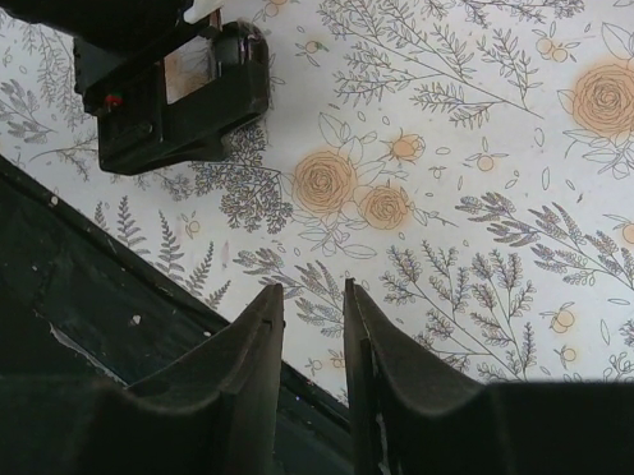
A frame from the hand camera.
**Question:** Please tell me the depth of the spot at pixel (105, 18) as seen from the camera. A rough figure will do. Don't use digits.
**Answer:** twenty centimetres

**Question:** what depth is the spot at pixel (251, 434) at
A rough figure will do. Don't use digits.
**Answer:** nine centimetres

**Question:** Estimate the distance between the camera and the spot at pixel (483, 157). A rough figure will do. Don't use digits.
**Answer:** thirty centimetres

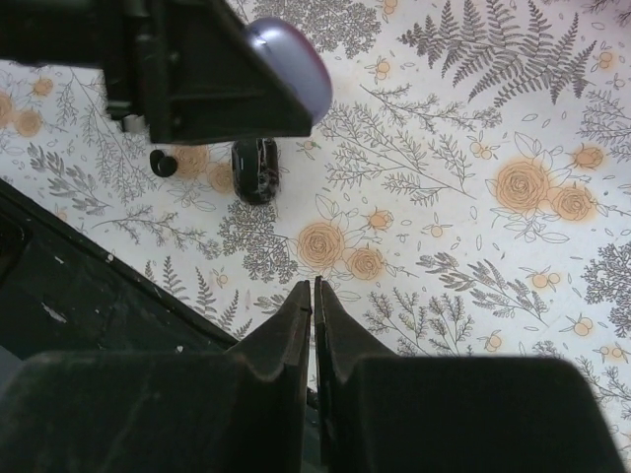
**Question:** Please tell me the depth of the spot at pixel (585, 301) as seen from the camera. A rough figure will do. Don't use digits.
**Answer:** thirty centimetres

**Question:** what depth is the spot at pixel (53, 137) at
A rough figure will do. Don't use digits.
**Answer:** thirty-eight centimetres

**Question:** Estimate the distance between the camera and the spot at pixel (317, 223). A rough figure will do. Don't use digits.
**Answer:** thirty-three centimetres

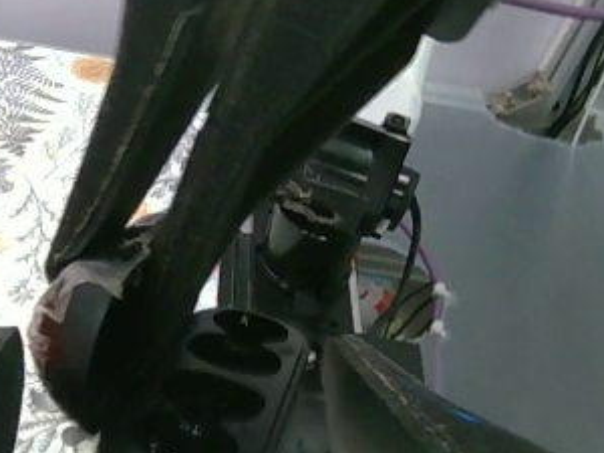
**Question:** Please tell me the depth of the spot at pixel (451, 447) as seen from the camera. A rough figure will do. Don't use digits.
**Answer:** nine centimetres

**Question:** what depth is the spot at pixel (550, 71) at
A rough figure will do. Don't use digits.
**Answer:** seventy-nine centimetres

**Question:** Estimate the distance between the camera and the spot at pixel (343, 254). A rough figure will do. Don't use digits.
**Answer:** fifty-three centimetres

